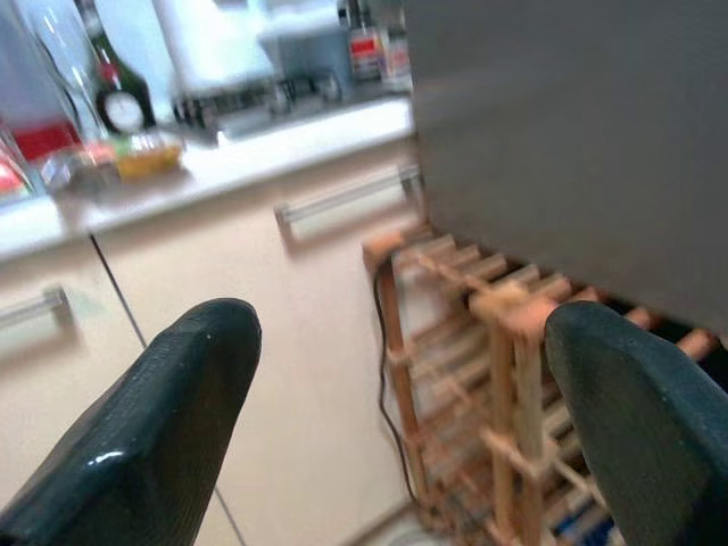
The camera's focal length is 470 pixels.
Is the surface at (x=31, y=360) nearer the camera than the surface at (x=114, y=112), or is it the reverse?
The surface at (x=31, y=360).
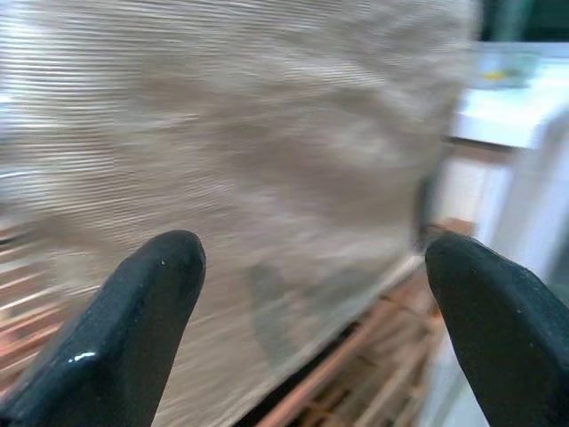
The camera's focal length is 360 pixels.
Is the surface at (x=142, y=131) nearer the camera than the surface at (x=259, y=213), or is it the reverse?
The surface at (x=142, y=131).
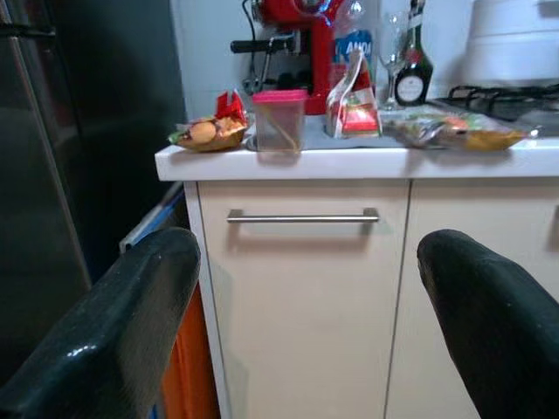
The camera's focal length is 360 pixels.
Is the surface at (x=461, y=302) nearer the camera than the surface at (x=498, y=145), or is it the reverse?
The surface at (x=461, y=302).
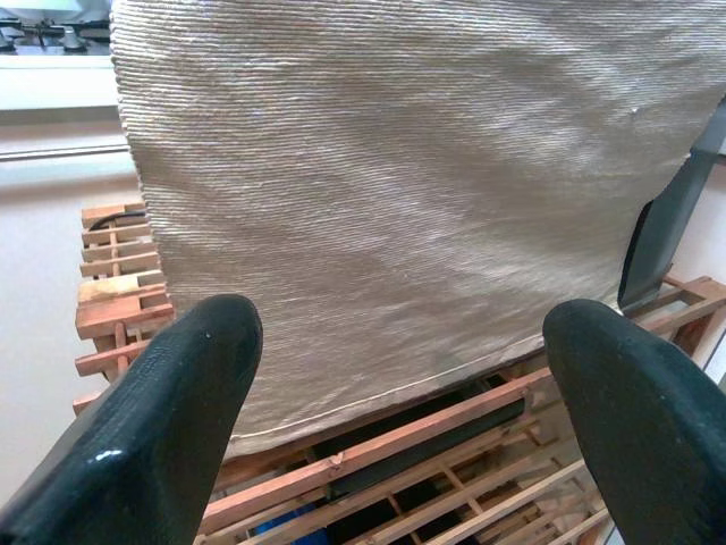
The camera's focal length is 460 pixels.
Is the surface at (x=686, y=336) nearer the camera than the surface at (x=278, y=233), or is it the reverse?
The surface at (x=278, y=233).
